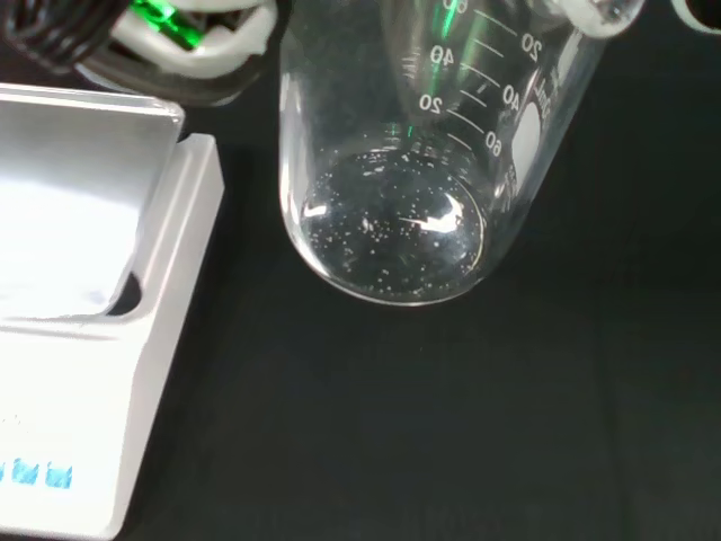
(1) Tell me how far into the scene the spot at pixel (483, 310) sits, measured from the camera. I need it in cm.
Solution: 41
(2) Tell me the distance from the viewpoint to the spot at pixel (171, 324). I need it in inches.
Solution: 15
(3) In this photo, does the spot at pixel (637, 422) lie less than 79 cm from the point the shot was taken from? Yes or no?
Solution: Yes
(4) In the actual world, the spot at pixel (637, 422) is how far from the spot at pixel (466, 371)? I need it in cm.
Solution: 9
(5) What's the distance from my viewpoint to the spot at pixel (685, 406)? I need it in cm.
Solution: 38
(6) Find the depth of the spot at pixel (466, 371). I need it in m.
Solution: 0.39
